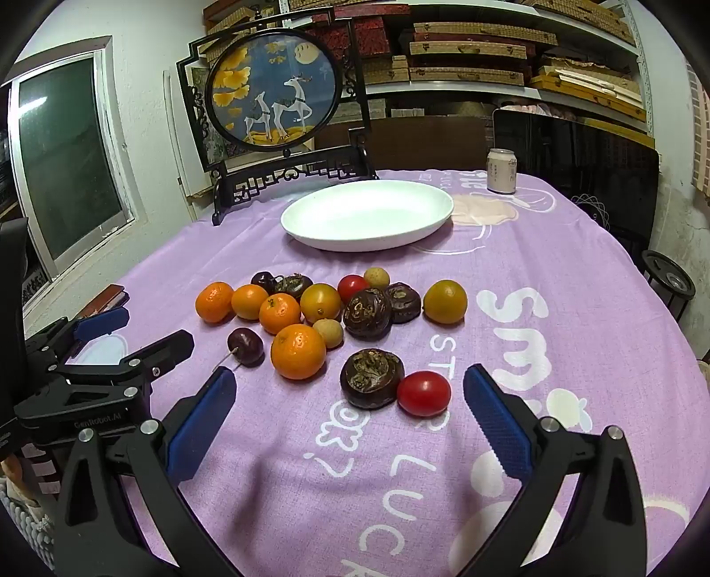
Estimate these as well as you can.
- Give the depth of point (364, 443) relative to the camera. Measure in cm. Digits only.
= 14.8
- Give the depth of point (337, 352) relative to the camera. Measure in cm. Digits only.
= 21.3
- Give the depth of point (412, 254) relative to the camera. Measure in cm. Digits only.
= 32.0
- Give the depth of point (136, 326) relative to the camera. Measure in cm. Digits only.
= 27.6
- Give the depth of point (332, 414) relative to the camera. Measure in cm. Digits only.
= 16.8
